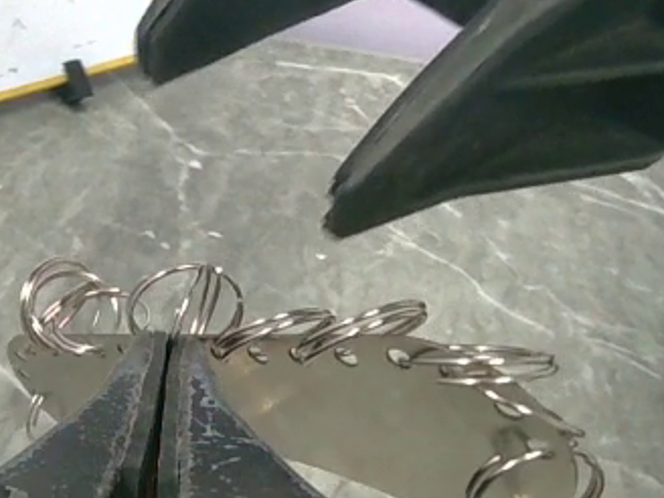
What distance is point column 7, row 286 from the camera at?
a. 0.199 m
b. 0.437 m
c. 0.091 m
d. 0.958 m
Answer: b.
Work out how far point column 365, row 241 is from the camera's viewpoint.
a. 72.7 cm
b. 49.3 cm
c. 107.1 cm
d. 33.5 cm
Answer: b.
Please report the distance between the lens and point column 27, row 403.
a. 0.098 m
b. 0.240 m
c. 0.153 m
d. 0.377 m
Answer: d.
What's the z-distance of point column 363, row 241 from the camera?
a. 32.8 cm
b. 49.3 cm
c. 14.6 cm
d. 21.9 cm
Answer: b.
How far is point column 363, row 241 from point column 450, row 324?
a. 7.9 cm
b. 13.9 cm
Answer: a.
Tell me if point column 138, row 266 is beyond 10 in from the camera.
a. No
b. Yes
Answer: b.
